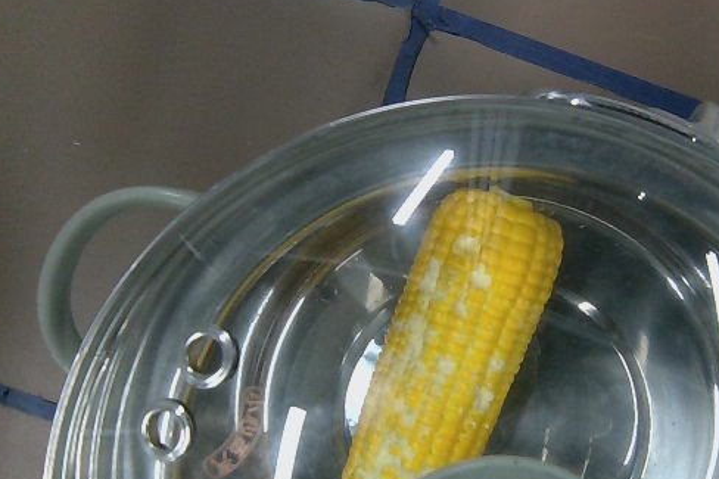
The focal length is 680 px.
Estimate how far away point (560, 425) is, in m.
0.300
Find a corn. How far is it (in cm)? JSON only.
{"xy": [456, 355], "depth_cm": 23.1}
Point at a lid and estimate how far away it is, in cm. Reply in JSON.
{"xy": [685, 400], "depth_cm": 27.6}
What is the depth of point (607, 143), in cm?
19.4
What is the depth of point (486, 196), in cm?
22.0
